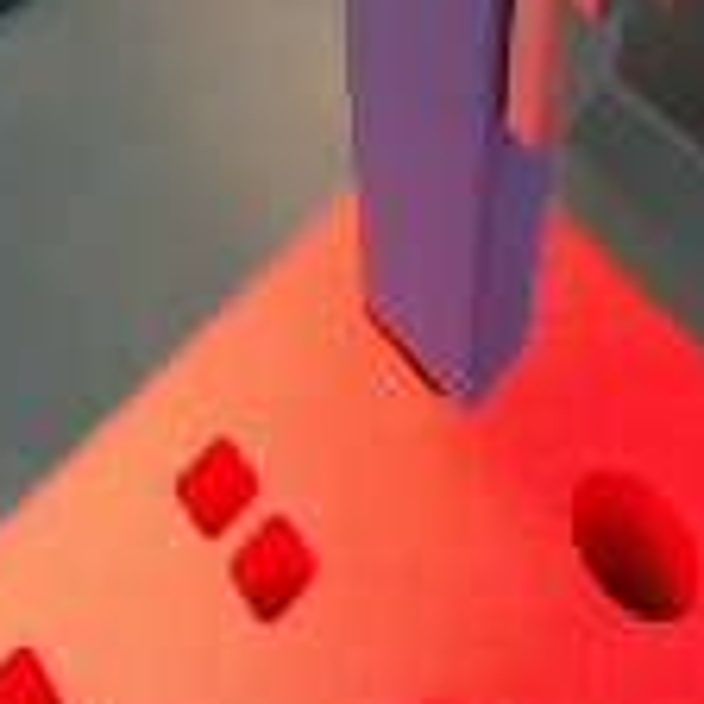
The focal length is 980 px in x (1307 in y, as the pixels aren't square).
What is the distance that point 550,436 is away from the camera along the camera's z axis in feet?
0.884

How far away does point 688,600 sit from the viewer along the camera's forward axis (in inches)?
10.27

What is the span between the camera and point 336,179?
379 mm

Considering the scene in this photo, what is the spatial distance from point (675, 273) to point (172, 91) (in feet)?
0.687

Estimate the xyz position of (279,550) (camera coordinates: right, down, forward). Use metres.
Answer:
(-0.019, 0.040, 0.276)

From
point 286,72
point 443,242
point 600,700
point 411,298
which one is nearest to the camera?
point 443,242

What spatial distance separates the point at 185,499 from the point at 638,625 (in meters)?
0.123

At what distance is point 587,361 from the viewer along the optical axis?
0.278 meters

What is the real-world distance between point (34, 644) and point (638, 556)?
0.162 metres

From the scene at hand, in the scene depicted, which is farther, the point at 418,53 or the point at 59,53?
the point at 59,53

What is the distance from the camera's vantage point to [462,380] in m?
0.197

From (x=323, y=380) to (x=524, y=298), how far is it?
0.102 m

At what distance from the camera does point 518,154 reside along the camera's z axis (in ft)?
0.506

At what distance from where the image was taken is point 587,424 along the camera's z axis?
0.270m

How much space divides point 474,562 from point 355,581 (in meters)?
0.031

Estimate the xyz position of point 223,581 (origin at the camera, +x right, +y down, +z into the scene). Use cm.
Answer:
(-3.3, 4.4, 26.2)

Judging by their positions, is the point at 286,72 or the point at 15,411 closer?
the point at 15,411

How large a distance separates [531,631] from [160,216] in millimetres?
199

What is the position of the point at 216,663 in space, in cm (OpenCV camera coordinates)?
(-3.3, 5.7, 25.3)

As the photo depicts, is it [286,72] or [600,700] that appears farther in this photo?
[286,72]

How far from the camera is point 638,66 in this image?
37.6 cm

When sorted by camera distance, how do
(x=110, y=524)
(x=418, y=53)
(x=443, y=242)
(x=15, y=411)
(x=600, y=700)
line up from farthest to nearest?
(x=15, y=411), (x=110, y=524), (x=600, y=700), (x=443, y=242), (x=418, y=53)

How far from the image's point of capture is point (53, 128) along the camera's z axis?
404 millimetres
